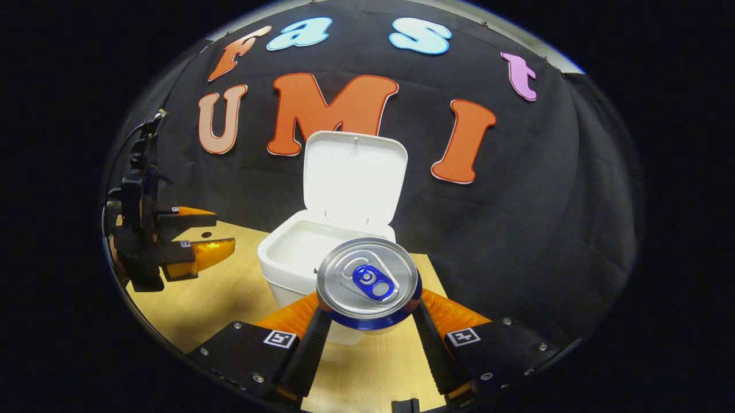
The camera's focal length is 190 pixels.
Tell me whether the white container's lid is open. Yes, it's open
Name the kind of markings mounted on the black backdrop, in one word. Letters
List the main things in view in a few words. Can, white bin, grippers, table, colorful letters
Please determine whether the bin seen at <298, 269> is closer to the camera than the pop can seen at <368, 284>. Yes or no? No
